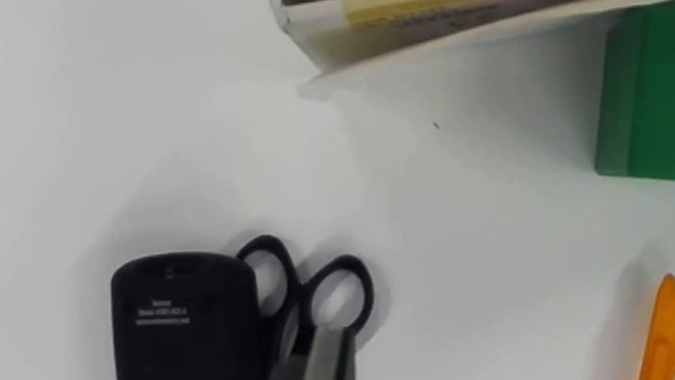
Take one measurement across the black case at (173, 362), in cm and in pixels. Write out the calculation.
True size: about 4.9 cm
Opposite edges: (116, 367), (269, 355)
Size in pixels = sqrt((269 - 116)^2 + (367 - 355)^2) = 153 px
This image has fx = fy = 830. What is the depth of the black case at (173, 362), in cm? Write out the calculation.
Distance from the camera = focal length * true size / size in pixels = 830 * 4.9 / 153 = 26.6 cm
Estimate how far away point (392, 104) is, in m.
0.287
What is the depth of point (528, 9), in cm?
21.2
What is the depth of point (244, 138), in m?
0.288
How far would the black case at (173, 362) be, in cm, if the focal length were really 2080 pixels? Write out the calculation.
Distance from the camera = focal length * true size / size in pixels = 2080 * 4.9 / 153 = 66.6 cm
